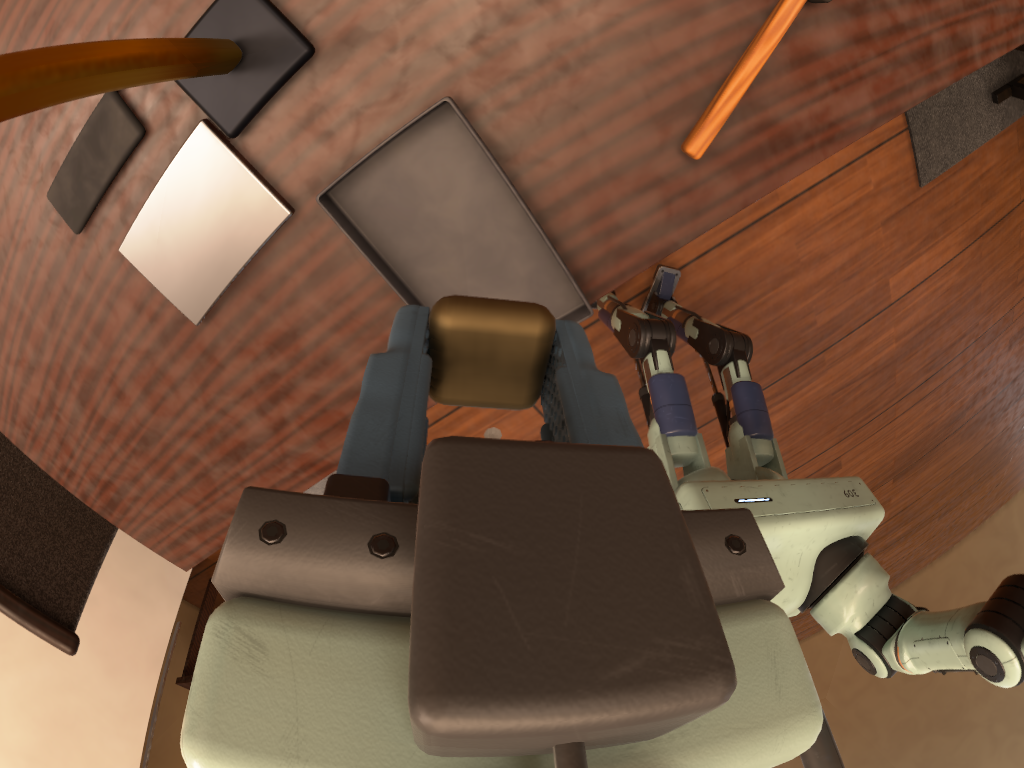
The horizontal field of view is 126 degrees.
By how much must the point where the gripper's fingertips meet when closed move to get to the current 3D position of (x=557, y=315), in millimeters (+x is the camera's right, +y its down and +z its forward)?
(54, -56, 301)

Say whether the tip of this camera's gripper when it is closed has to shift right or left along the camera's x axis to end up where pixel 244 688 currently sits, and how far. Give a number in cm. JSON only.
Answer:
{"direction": "left", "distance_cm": 2.5}

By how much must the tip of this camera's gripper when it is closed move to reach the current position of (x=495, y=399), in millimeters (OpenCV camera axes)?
(3, 18, -5)

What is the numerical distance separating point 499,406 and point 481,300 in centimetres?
3.7

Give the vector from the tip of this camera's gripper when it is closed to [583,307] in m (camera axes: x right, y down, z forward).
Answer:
(0.079, -0.063, 0.293)

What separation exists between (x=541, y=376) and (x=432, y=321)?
0.040 metres

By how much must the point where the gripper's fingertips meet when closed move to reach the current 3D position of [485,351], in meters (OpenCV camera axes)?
(0.000, 0.003, -0.017)

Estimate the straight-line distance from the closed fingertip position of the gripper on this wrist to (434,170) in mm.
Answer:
271

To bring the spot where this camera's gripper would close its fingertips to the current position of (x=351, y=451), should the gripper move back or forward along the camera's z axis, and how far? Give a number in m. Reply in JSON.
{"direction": "back", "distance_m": 0.066}

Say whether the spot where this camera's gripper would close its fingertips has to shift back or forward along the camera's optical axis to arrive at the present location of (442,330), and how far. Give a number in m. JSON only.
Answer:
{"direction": "back", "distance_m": 0.022}

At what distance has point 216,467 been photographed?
0.564m

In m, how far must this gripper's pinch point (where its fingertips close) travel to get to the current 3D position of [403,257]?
0.287

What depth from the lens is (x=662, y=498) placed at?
53 millimetres

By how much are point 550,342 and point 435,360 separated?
0.119 ft

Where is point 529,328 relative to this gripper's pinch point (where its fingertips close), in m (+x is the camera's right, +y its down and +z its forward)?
(0.014, -0.004, -0.020)

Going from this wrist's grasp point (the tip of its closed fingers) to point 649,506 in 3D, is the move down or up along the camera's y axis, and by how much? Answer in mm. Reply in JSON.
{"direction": "down", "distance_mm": 27}

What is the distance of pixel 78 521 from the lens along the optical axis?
0.680 meters

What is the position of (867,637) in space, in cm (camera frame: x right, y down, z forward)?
(51.6, 36.8, 46.4)

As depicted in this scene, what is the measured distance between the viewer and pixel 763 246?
121.2cm

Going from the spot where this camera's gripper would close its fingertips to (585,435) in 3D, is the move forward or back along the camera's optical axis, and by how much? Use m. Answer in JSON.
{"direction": "back", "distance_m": 0.049}
